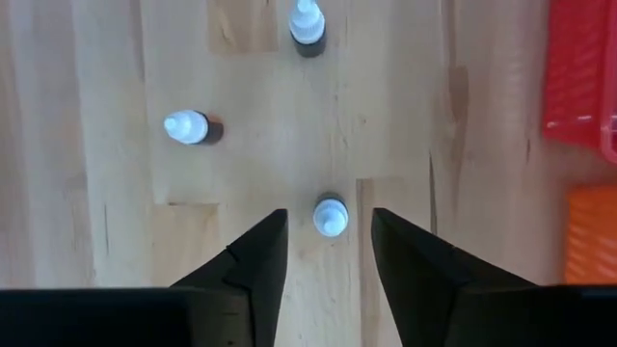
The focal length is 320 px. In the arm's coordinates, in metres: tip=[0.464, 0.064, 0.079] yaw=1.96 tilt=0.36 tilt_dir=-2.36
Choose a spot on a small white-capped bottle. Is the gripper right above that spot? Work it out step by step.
Small white-capped bottle: at (331, 216)
Spot straight below the gripper: (342, 208)
Error right in the image ≈ -0.006 m
Error up in the image ≈ -0.003 m
Image right, in the arm's axes = (cos(yaw), sin(yaw)) = (cos(1.96), sin(1.96)) = (-0.379, 0.925)
Image up, in the arm's axes = (-sin(yaw), cos(yaw)) = (-0.925, -0.379)
Move = error right * image right + error up * image up = -0.006 * (-0.379, 0.925) + (-0.003) * (-0.925, -0.379) = (0.005, -0.004) m
Target = tip + move = (0.464, 0.064) + (0.005, -0.004) = (0.469, 0.060) m
Distance to move = sqrt(0.005^2 + (-0.004)^2) = 0.006 m
Lined up (within 0.02 m)? 0.006 < 0.02, so yes
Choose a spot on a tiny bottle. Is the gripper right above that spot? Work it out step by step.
Tiny bottle: at (307, 20)
Spot straight below the gripper: (342, 208)
Error right in the image ≈ -0.017 m
Error up in the image ≈ 0.090 m
Image right, in the arm's axes = (cos(yaw), sin(yaw)) = (cos(1.96), sin(1.96)) = (-0.379, 0.925)
Image up, in the arm's axes = (-sin(yaw), cos(yaw)) = (-0.925, -0.379)
Move = error right * image right + error up * image up = -0.017 * (-0.379, 0.925) + 0.090 * (-0.925, -0.379) = (-0.077, -0.050) m
Target = tip + move = (0.464, 0.064) + (-0.077, -0.050) = (0.387, 0.014) m
Distance to move = sqrt((-0.077)^2 + (-0.050)^2) = 0.092 m
Lined up (within 0.02 m)? 0.092 >= 0.02, so no
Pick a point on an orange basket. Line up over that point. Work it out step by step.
Orange basket: at (592, 218)
Spot straight below the gripper: (342, 208)
Error right in the image ≈ 0.125 m
Error up in the image ≈ -0.005 m
Image right, in the arm's axes = (cos(yaw), sin(yaw)) = (cos(1.96), sin(1.96)) = (-0.379, 0.925)
Image up, in the arm's axes = (-sin(yaw), cos(yaw)) = (-0.925, -0.379)
Move = error right * image right + error up * image up = 0.125 * (-0.379, 0.925) + (-0.005) * (-0.925, -0.379) = (-0.043, 0.118) m
Target = tip + move = (0.464, 0.064) + (-0.043, 0.118) = (0.421, 0.182) m
Distance to move = sqrt((-0.043)^2 + 0.118^2) = 0.126 m
Lined up already (within 0.02 m)? 0.126 >= 0.02, so no
